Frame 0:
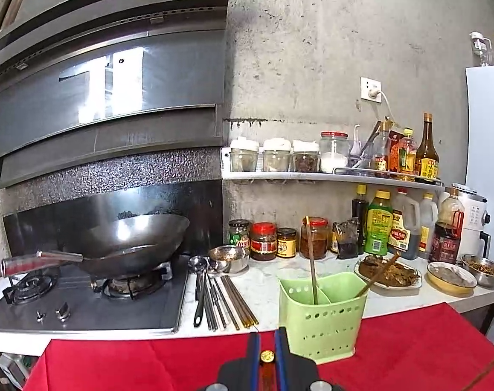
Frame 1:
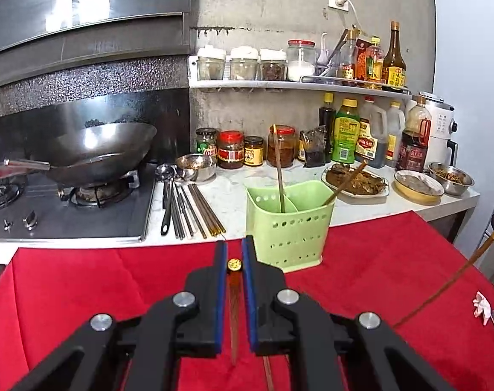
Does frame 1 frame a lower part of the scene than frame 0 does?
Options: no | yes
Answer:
yes
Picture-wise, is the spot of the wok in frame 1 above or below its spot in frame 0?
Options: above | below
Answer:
above
